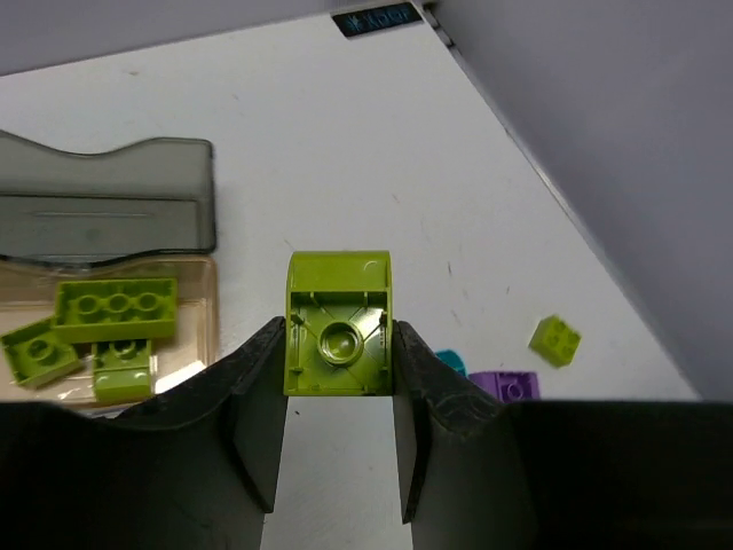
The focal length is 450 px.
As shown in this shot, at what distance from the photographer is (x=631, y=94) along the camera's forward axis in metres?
0.42

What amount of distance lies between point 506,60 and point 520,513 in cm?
56.4

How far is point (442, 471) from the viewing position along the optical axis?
2.38 inches

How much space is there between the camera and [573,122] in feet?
1.56

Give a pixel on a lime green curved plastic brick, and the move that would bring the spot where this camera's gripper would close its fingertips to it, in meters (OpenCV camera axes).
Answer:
(338,304), offset (-0.001, -0.009, -0.005)

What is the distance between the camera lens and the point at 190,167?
1.032 feet

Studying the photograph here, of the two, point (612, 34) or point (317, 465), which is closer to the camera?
point (317, 465)

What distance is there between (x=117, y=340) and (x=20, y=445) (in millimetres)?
270

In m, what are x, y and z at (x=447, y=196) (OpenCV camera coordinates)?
(0.084, -0.078, 0.426)

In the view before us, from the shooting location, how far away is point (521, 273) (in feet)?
1.39

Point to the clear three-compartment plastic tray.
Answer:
[115, 218]

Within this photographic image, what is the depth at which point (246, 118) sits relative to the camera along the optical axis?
15.21 inches

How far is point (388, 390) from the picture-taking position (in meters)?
0.14

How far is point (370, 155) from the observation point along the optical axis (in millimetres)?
414

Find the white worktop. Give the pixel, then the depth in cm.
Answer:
[344,149], 40.7 cm

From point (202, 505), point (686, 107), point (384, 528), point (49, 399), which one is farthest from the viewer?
point (686, 107)

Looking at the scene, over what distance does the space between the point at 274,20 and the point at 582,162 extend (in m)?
0.35

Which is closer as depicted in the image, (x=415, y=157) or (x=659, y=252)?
(x=415, y=157)

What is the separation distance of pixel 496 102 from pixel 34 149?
452mm

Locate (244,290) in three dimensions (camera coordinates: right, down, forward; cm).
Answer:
(-8.4, 0.8, 33.4)
